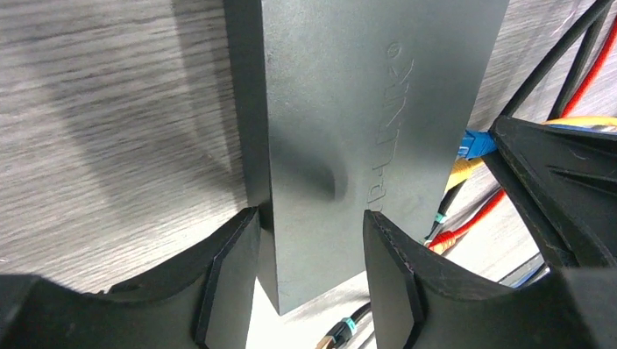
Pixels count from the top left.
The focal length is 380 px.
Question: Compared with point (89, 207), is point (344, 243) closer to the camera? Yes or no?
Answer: No.

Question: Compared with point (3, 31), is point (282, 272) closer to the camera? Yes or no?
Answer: No.

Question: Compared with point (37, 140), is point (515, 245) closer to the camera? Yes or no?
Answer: No.

